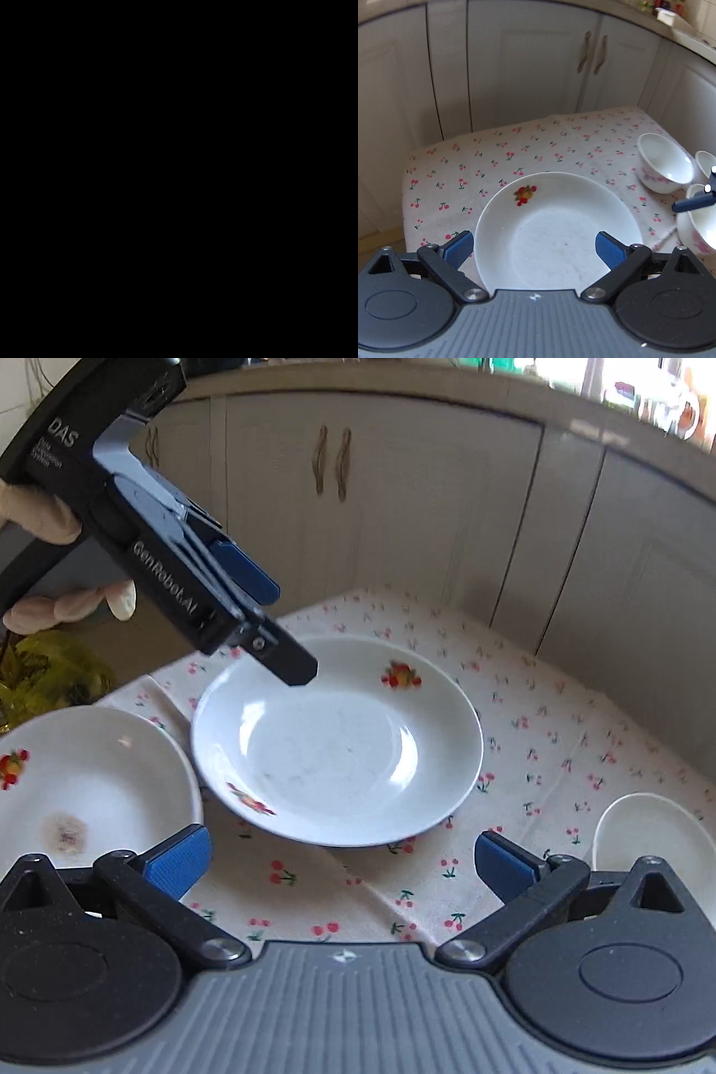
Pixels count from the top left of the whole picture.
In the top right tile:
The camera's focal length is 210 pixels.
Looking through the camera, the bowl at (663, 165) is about 324 millimetres away.
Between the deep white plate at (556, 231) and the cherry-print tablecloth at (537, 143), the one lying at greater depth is the cherry-print tablecloth.
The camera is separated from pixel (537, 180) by 250 millimetres.
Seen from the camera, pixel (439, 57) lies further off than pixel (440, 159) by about 71 millimetres.
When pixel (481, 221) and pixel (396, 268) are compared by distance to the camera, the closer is pixel (396, 268).
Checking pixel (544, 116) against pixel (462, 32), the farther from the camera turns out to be pixel (544, 116).
